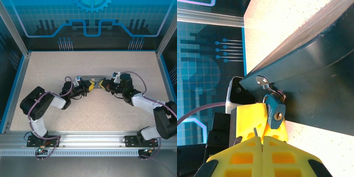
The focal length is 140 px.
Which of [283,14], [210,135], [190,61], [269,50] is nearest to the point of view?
[210,135]

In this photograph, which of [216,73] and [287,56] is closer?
[287,56]

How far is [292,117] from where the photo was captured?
135 mm

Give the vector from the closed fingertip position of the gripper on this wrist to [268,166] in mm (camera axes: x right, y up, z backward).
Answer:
(3, 4, 34)

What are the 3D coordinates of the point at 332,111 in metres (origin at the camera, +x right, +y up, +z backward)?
(0.042, -0.014, -0.091)

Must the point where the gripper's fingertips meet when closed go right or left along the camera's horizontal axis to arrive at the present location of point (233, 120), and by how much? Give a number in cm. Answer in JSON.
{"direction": "left", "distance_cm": 3.1}

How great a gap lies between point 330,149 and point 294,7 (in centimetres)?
29.7

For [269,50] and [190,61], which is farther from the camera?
[190,61]

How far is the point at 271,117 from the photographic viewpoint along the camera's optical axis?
0.125 metres

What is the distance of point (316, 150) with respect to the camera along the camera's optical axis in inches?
10.75

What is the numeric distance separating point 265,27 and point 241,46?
0.348 m

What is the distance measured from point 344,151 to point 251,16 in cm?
58.1

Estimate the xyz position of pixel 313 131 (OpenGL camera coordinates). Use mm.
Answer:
(92, -83, -281)

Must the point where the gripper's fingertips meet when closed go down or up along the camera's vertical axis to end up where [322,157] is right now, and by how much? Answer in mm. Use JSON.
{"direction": "down", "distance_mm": 88}

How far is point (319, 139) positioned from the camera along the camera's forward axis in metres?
0.266

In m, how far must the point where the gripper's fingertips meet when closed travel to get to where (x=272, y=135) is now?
0.047

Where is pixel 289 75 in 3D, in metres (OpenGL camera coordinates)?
(0.016, 0.008, -0.093)

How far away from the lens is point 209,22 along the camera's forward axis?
721 mm

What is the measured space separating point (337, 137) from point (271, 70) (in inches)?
7.38

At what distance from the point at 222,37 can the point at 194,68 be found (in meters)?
0.216

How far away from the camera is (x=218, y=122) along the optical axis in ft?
0.614

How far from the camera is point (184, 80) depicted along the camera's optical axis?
67.2 centimetres

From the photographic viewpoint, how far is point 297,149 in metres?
0.072

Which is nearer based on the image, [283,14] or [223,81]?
[283,14]

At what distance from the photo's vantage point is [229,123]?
19.3cm

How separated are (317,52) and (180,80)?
0.734 meters

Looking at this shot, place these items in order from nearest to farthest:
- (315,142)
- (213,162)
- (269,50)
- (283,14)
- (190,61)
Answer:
(213,162) → (315,142) → (283,14) → (269,50) → (190,61)
